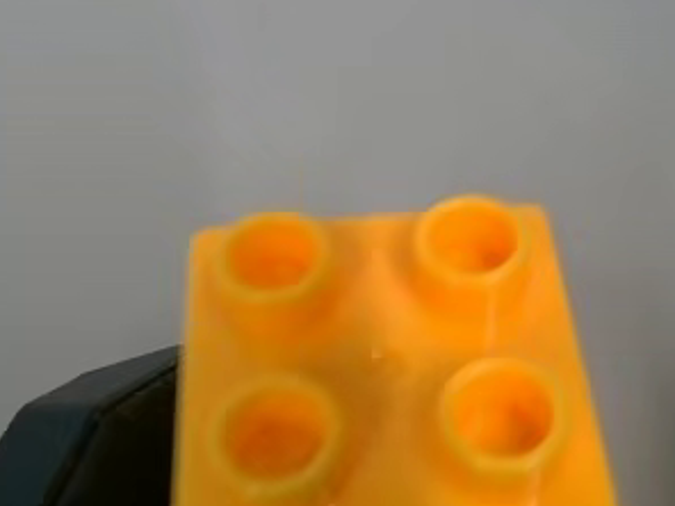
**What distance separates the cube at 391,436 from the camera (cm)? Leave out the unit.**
7.2

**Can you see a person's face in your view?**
No, there isn't one.

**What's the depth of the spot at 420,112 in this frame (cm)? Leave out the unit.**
14.0

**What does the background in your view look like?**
It is a plain, smooth grey surface.

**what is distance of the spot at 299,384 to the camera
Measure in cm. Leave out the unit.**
7.1

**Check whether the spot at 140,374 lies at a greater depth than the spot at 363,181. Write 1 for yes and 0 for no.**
0

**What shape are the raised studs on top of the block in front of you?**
The studs are round, hollow cylinders.

